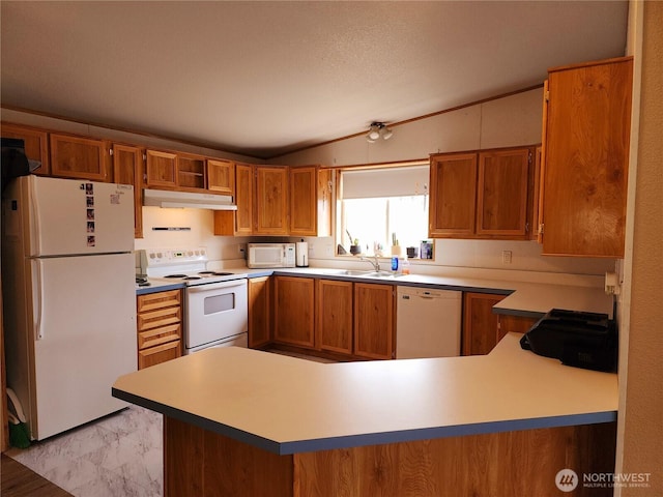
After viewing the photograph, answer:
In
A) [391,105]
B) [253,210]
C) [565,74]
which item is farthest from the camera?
[253,210]

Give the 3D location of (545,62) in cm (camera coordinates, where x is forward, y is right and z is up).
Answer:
(275, 152, 132)

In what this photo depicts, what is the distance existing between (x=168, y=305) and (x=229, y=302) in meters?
0.64

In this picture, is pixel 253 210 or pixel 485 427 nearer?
pixel 485 427

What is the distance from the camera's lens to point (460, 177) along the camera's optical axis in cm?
343

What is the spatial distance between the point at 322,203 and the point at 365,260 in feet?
2.66

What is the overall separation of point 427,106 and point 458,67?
0.80m

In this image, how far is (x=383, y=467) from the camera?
1.13 m

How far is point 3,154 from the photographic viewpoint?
7.71ft

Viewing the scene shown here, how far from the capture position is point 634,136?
3.36ft

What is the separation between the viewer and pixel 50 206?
240cm

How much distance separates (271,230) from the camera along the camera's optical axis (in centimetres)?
450

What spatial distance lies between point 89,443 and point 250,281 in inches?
76.9

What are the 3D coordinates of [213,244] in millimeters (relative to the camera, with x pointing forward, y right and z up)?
(4414, -1342, 41)

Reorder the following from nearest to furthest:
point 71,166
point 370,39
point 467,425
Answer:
point 467,425
point 370,39
point 71,166

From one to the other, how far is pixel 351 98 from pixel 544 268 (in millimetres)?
2209

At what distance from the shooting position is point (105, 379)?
275 cm

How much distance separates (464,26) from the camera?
2225 millimetres

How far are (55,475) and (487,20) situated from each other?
3.50 m

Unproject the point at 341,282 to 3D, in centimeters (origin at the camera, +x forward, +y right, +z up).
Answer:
(386, 10, -34)

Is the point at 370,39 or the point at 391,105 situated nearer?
the point at 370,39

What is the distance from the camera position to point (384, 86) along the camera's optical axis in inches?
119

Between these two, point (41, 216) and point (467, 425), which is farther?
point (41, 216)
